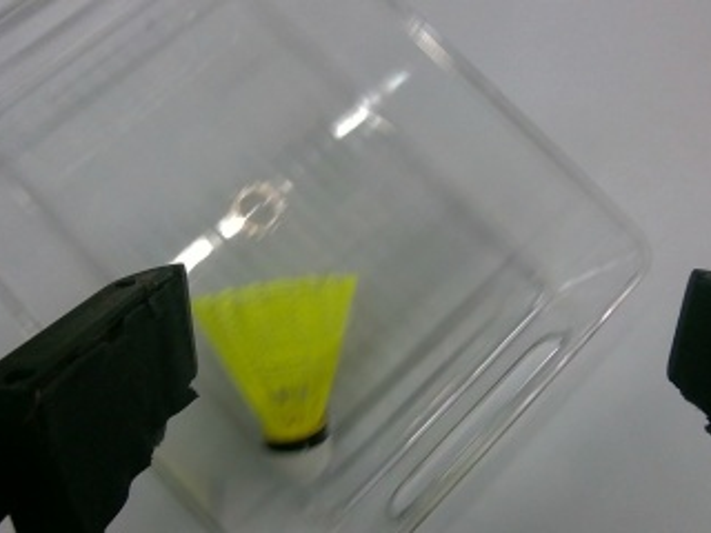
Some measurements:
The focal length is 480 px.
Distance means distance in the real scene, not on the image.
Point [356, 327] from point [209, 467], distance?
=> Roughly 8.8 centimetres
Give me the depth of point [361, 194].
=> Roughly 23.3 centimetres
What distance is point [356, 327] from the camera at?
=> Roughly 22.3 centimetres
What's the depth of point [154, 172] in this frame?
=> Roughly 23.4 centimetres
